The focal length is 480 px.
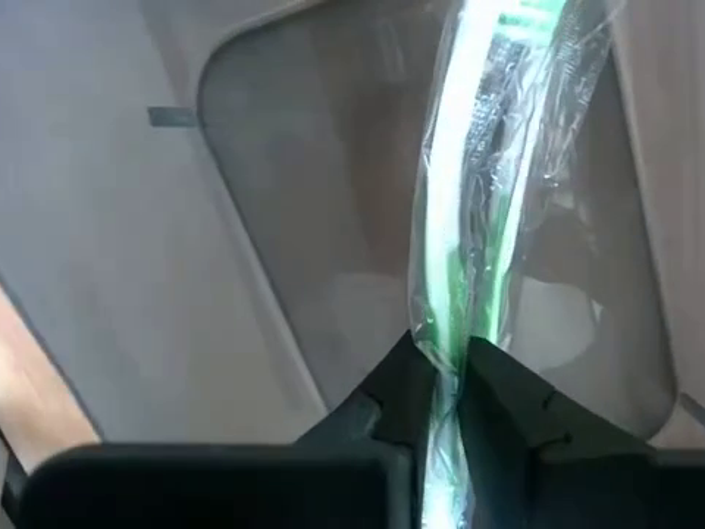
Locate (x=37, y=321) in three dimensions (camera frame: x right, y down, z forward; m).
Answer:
(-0.104, 0.019, 0.168)

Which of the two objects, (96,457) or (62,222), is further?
(62,222)

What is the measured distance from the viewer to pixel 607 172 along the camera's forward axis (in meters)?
0.141

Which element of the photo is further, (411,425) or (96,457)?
(411,425)

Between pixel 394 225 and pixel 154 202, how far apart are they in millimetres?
74

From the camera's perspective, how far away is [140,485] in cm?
3.7

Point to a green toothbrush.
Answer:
[475,191]

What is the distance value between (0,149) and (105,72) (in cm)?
4.0

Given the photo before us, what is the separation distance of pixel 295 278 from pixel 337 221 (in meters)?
0.023

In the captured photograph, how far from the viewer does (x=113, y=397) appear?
175 mm

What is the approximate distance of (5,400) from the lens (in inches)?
6.99

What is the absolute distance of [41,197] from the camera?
0.155 metres

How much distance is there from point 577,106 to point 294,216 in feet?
0.303

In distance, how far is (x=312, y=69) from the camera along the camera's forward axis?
13.9 cm

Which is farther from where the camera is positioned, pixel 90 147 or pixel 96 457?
pixel 90 147

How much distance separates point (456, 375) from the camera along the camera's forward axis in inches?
3.60

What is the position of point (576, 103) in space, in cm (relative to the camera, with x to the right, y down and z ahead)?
(6.7, -4.8, 13.6)

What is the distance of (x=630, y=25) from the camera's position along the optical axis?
0.422 feet
